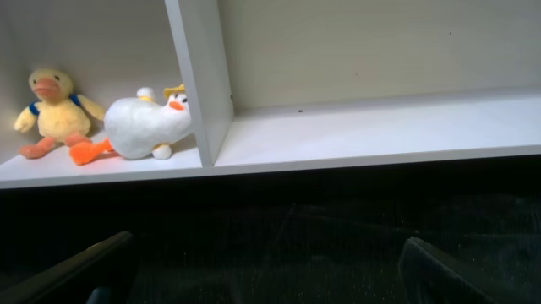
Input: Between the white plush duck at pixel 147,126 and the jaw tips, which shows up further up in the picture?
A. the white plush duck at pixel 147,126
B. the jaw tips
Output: A. the white plush duck at pixel 147,126
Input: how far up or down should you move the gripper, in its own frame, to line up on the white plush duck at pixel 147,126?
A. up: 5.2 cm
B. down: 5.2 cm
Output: B. down: 5.2 cm
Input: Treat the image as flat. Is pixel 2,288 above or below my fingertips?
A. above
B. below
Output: B. below
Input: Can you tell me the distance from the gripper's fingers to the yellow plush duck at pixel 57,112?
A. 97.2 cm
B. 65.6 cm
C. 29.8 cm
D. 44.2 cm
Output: D. 44.2 cm
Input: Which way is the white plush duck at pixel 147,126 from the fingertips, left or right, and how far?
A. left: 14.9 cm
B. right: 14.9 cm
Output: A. left: 14.9 cm
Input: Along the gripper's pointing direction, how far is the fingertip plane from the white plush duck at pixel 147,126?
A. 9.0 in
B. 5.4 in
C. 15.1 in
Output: A. 9.0 in
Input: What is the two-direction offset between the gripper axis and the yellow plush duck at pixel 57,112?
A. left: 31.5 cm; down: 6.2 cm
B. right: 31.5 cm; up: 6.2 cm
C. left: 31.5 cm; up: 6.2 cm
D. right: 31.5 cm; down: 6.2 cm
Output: A. left: 31.5 cm; down: 6.2 cm
